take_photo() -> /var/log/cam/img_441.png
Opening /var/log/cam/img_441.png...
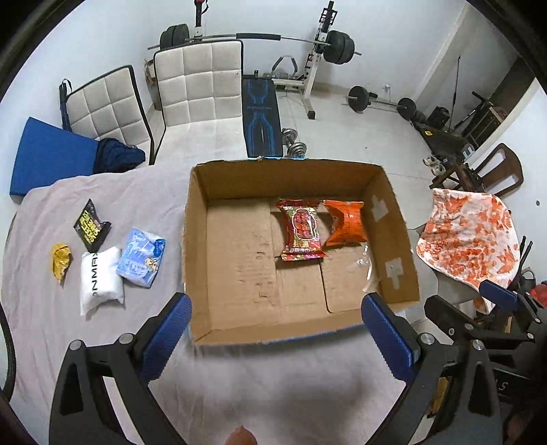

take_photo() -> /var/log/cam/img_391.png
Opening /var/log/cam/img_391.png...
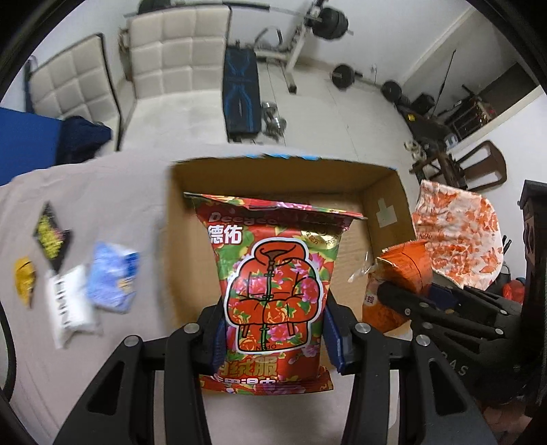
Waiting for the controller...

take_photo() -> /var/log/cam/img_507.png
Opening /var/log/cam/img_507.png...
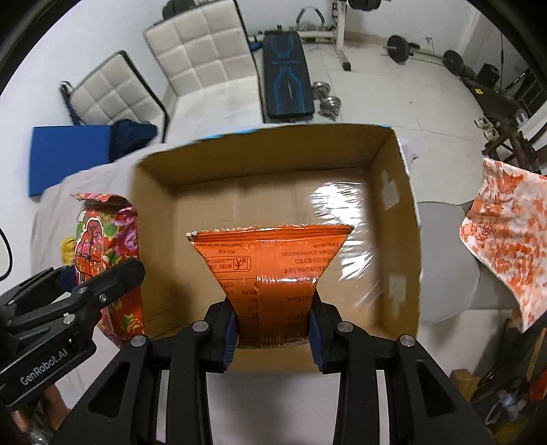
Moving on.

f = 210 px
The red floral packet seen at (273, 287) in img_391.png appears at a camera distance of 9.6 centimetres.
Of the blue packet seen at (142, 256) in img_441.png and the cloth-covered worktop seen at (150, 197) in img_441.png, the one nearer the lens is the blue packet.
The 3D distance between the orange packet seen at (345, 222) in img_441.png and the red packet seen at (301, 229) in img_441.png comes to 8.0 centimetres.
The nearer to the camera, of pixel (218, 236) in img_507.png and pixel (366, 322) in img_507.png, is pixel (218, 236) in img_507.png.
